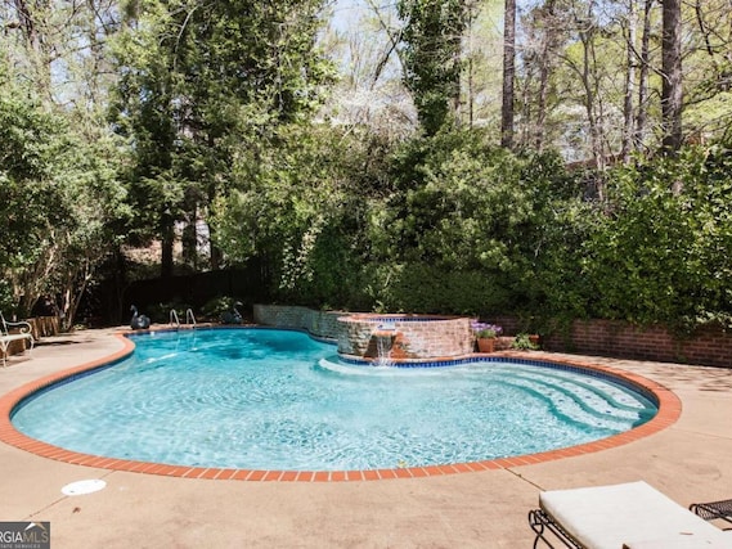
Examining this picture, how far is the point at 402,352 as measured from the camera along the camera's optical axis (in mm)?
10017

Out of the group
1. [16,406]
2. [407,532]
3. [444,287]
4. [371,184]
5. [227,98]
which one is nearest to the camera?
[407,532]

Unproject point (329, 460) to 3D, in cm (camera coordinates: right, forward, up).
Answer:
(-36, 530, -186)

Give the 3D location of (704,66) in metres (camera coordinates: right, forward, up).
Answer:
(9.28, 14.35, 5.72)

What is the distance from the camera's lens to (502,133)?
12.8 meters

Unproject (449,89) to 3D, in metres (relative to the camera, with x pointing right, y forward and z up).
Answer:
(2.10, 13.29, 4.65)

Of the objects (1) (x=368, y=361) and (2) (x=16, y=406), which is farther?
(1) (x=368, y=361)

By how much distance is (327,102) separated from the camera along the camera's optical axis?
1946cm

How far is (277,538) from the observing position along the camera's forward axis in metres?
2.85

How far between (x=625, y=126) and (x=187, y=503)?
12.2 metres

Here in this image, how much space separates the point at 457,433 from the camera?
606 centimetres

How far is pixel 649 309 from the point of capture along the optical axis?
8733mm

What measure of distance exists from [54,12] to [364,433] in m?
19.1

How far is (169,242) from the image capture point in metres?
19.8

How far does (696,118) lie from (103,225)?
16051mm

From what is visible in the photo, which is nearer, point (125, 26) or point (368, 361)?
point (368, 361)

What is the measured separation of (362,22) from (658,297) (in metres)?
17.4

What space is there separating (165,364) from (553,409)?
7.99 metres

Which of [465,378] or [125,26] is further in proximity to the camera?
[125,26]

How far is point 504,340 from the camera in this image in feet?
33.6

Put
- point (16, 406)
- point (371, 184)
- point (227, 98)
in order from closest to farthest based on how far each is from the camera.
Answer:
1. point (16, 406)
2. point (371, 184)
3. point (227, 98)

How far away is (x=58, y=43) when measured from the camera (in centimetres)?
1842

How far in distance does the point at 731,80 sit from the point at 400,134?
7.33 meters
